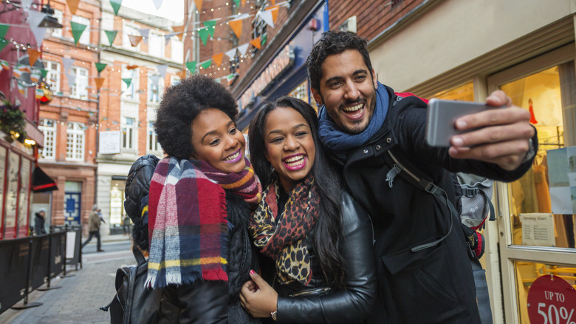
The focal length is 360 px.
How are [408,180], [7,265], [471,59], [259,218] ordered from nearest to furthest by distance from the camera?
[408,180]
[259,218]
[471,59]
[7,265]

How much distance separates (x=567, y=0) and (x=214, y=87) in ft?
9.56

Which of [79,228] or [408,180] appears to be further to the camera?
[79,228]

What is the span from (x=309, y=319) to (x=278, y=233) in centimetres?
44

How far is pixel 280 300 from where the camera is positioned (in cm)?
180

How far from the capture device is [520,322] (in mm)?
3719

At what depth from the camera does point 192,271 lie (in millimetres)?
1605

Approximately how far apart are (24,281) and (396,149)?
7.14 metres

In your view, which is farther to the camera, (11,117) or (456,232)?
(11,117)

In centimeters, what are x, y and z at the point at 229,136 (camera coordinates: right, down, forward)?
(-32, -14, 198)

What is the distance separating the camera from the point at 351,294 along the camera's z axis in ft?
5.76

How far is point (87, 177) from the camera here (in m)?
26.0

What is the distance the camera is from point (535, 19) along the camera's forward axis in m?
3.12

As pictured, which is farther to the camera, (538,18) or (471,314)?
(538,18)

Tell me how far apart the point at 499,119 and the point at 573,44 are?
10.1 ft

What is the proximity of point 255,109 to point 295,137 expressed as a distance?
9024mm

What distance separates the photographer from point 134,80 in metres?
25.7

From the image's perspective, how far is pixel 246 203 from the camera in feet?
6.47

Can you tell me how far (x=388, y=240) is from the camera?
1.76 metres

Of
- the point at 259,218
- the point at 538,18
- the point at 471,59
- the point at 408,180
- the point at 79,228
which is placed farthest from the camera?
the point at 79,228

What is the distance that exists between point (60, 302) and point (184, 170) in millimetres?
6773

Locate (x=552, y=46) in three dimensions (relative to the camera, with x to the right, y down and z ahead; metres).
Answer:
(2.41, -1.05, 3.27)

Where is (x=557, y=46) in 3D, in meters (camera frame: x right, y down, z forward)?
(2.47, -1.05, 3.29)
